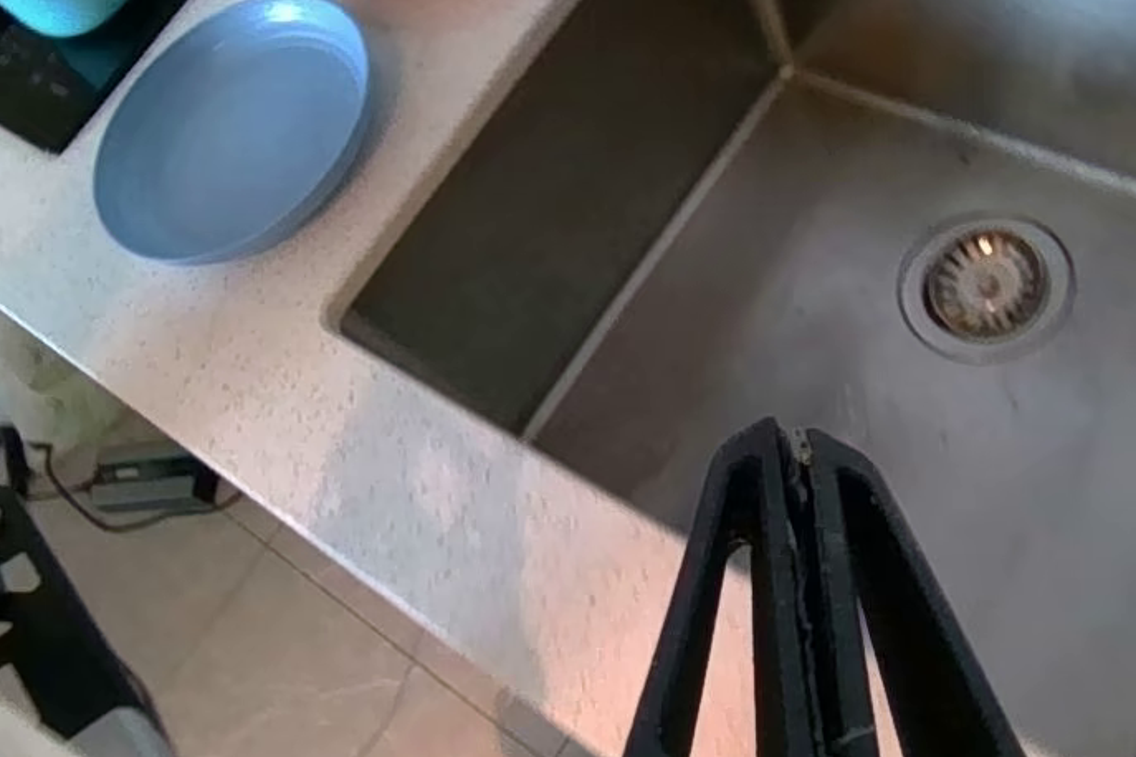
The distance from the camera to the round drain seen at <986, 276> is 753 millimeters.
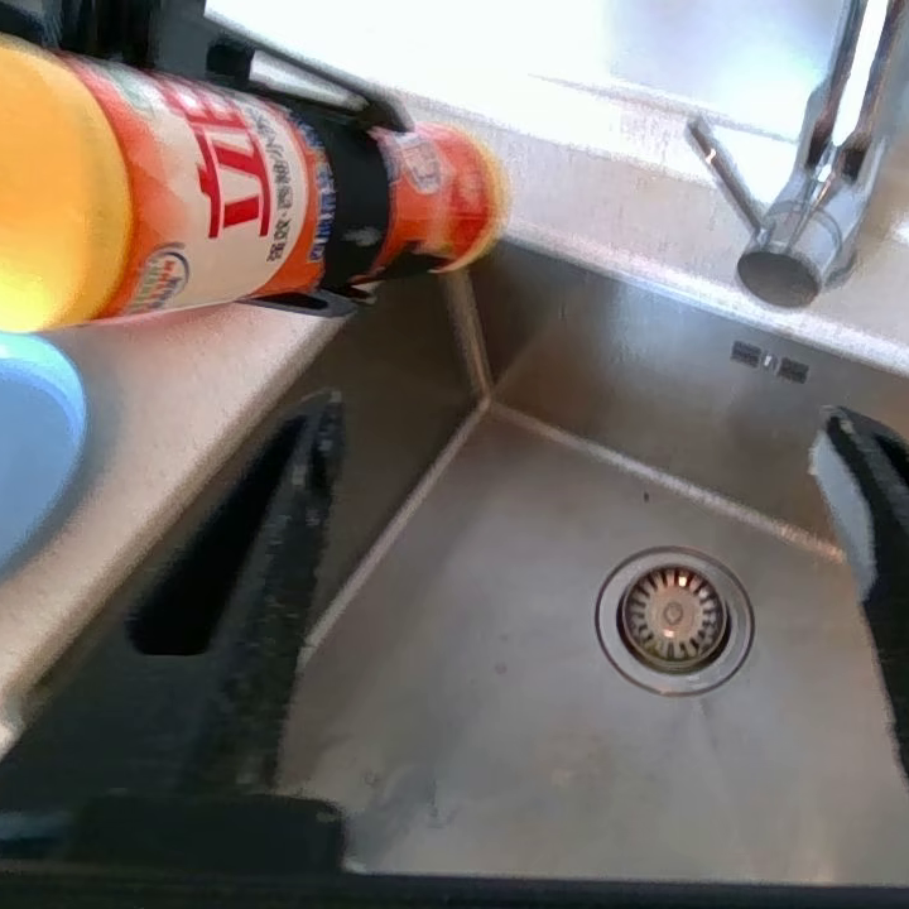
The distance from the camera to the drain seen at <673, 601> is 634 millimeters.
